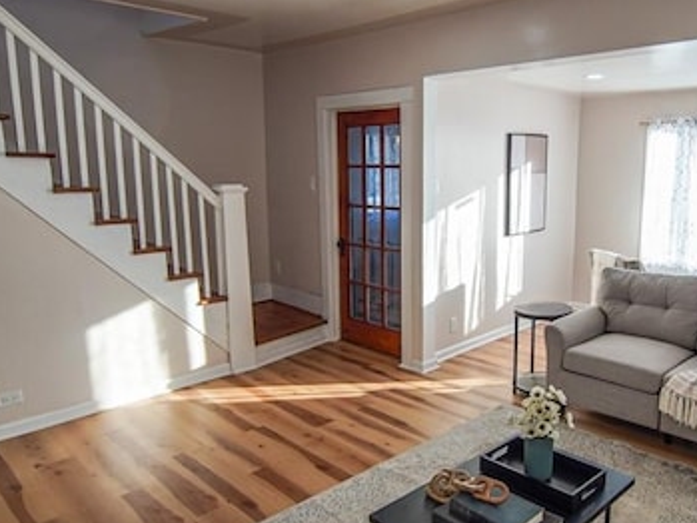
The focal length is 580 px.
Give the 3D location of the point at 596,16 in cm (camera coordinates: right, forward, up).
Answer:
(136, 300, 134)

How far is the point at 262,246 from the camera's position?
6.13 metres

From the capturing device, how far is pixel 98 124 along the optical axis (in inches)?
150

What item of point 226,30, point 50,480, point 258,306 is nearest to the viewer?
point 50,480

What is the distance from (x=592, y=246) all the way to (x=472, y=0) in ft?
11.5

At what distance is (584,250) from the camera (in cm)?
621

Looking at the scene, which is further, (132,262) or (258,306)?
(258,306)

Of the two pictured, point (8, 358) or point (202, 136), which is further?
point (202, 136)

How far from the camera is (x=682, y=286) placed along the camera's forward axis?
11.5ft

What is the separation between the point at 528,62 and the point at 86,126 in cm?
354

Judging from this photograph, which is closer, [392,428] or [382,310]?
[392,428]

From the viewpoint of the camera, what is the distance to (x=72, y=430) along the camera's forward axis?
12.5 ft

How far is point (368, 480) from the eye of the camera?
9.88 ft

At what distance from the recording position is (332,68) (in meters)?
4.90

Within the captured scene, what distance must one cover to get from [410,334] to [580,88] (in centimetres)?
303

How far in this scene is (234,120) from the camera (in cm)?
579

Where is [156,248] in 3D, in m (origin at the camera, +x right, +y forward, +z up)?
(-1.25, 4.16, 0.09)

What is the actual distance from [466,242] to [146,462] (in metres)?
2.82

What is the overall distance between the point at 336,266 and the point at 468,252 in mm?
1177

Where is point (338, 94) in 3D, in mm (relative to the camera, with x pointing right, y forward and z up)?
(-47, 4849, 1372)

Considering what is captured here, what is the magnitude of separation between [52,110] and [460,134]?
124 inches

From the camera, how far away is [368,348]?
5090 millimetres

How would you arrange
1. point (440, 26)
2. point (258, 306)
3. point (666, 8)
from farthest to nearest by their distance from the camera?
point (258, 306) > point (440, 26) > point (666, 8)
